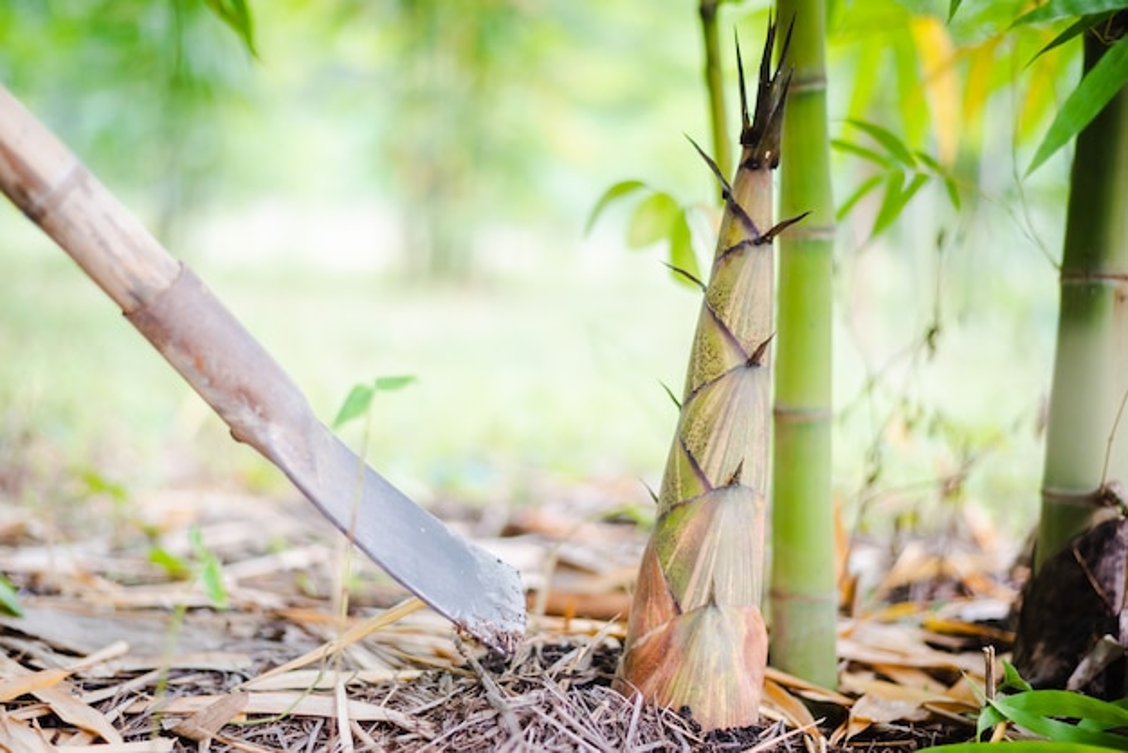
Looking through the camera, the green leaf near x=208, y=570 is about 0.83 metres away.
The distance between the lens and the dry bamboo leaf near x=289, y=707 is 0.76 metres.
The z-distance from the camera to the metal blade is 0.72 metres.
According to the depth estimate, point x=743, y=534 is 0.73 metres from the camera.
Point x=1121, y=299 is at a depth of 0.81 metres.
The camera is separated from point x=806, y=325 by 0.79 metres.
